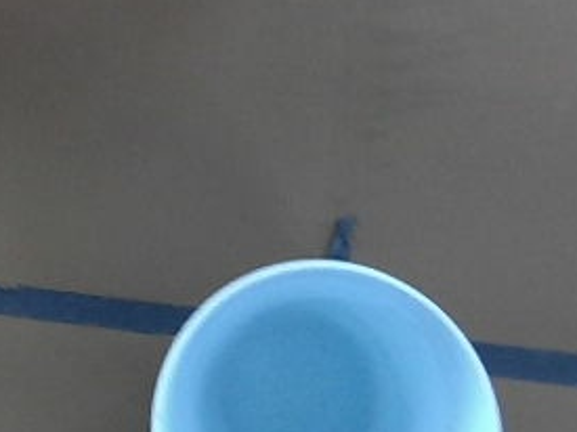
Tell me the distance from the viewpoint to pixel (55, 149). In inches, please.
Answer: 11.9 in
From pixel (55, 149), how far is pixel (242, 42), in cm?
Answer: 6.8 cm
